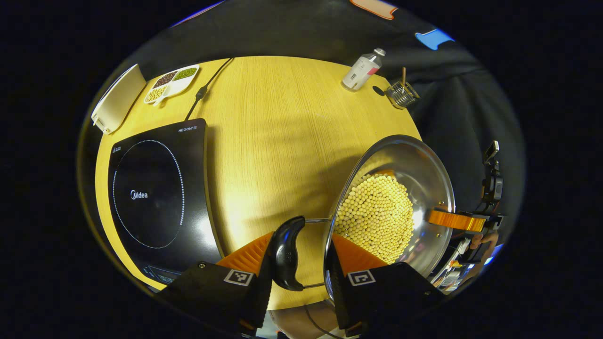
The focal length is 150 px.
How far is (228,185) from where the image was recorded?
22.2 cm

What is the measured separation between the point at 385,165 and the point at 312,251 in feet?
0.643

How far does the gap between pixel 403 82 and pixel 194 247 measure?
0.719 m

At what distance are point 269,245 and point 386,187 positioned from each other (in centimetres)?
18.8

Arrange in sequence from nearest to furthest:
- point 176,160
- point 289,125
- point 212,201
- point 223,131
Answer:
point 176,160
point 212,201
point 223,131
point 289,125

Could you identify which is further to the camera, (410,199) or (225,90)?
(225,90)

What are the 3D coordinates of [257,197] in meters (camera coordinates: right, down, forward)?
(-0.071, 0.044, 0.230)

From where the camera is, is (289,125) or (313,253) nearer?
(313,253)

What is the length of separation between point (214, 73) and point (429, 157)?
51.6 centimetres

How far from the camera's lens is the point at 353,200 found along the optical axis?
18.7cm

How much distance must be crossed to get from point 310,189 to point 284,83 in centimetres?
28.5

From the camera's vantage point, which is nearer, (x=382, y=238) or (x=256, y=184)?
(x=382, y=238)

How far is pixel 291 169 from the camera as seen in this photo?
0.255 m

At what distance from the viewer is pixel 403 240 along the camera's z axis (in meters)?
0.182

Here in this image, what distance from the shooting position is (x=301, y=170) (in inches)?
10.20

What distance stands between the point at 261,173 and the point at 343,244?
7.12 inches

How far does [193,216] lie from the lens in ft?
0.511

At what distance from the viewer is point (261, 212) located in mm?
226

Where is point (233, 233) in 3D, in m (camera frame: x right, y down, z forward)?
(-0.109, 0.109, 0.204)

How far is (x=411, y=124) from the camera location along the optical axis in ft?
1.340

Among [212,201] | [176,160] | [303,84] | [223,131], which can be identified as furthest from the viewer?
[303,84]

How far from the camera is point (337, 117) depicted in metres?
0.310

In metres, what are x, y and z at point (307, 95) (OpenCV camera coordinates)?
(0.012, -0.204, 0.307)
